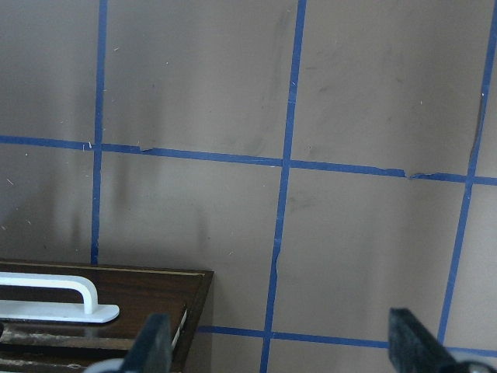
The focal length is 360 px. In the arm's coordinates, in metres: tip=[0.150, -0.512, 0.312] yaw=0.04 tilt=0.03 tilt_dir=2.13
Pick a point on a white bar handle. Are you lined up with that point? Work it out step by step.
White bar handle: at (33, 280)
Spot straight below the gripper: (264, 212)
Gap right in the picture ≈ -0.229 m
Gap up in the picture ≈ -0.043 m
Picture right, in the arm's axes = (cos(yaw), sin(yaw)) = (cos(0.04), sin(0.04)) = (0.999, 0.040)
Picture up, in the arm's axes = (-sin(yaw), cos(yaw)) = (-0.040, 0.999)
Move = gap right × picture right + gap up × picture up = -0.229 × (0.999, 0.040) + (-0.043) × (-0.040, 0.999) = (-0.227, -0.052) m
Goal = tip + move = (0.150, -0.512) + (-0.227, -0.052) = (-0.077, -0.564) m
Length of the move = √((-0.227)² + (-0.052)²) = 0.233 m
Lined up (within 0.02 m)? 0.233 ≥ 0.02, so no
